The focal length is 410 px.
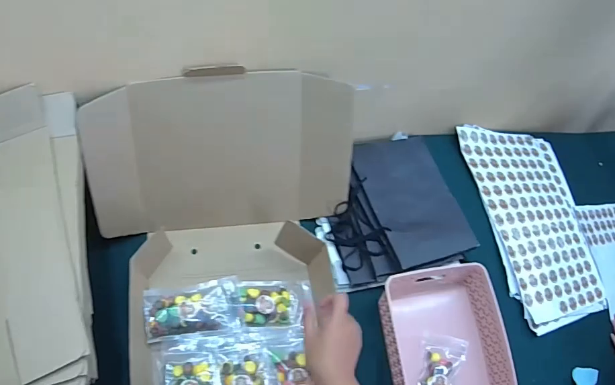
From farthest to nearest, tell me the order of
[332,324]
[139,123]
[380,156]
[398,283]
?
[380,156] → [398,283] → [139,123] → [332,324]

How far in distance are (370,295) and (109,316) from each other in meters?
0.492

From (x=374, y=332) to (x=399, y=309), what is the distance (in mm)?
77

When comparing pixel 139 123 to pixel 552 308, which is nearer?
pixel 139 123

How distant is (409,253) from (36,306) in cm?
64.3

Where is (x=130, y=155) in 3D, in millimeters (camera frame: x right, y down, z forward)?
(-307, -70, 673)

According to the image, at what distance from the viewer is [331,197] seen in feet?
2.641

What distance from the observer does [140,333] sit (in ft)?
1.955

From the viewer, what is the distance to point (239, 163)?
755mm

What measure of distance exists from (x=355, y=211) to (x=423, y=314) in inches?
9.65

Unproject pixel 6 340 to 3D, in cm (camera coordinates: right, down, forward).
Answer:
(-35.5, 17.4, 37.2)

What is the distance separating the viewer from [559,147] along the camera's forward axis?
187.4 centimetres

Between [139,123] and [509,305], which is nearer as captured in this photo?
[139,123]

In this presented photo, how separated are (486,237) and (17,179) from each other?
0.907 metres

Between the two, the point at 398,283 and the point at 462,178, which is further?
the point at 462,178

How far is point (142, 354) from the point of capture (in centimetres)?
58.3

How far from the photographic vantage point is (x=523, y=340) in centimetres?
70.8

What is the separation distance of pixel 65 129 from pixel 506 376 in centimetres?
89.7

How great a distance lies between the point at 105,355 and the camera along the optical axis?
24.42 inches

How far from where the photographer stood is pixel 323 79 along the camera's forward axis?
72.3 cm

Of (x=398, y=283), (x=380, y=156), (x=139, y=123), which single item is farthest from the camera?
(x=380, y=156)

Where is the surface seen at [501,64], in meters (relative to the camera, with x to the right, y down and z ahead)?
(0.442, -0.288, 0.818)

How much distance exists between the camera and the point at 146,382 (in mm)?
565
